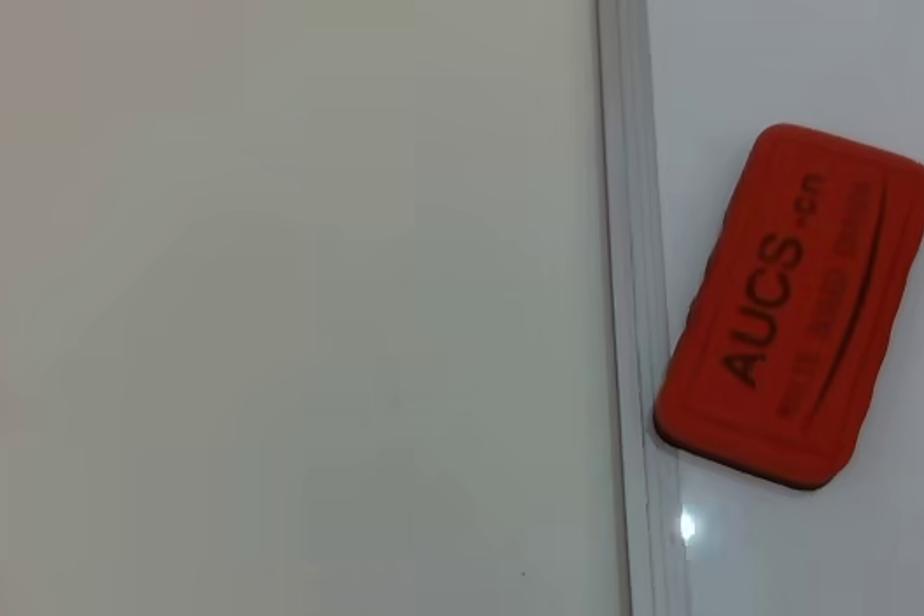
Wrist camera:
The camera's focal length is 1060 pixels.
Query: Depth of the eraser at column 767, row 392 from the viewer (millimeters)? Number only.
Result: 323
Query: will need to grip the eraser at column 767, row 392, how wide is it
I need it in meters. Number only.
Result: 0.057
